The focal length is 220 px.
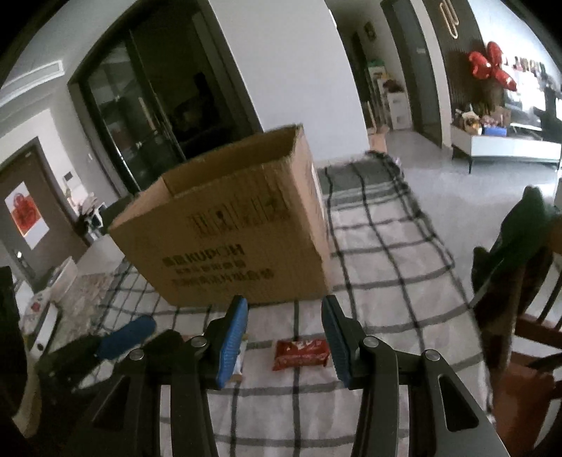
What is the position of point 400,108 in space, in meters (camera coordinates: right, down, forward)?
(1.697, -1.951, 2.404)

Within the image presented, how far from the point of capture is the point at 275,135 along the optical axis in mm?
247

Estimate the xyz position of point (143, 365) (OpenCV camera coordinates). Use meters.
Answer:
(-0.051, 0.045, 0.057)

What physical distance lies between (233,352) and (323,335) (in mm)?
132

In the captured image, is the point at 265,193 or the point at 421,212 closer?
the point at 265,193

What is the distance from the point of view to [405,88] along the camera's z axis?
2181 millimetres

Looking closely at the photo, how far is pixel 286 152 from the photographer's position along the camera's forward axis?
259 millimetres

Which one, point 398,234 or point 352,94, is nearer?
point 398,234

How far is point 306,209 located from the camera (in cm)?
15.6

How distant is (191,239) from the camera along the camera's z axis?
0.18 meters

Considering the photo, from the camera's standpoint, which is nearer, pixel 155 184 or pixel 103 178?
pixel 155 184

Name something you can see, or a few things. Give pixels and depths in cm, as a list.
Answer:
- red wrapper [301, 354]: 16.7 cm

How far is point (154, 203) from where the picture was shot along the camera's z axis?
27.9cm

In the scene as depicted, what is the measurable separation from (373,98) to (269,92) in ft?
9.28

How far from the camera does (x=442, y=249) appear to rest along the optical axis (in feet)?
0.67

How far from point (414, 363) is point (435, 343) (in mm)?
118

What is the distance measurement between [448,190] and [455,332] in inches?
67.52

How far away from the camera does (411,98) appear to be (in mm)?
2199
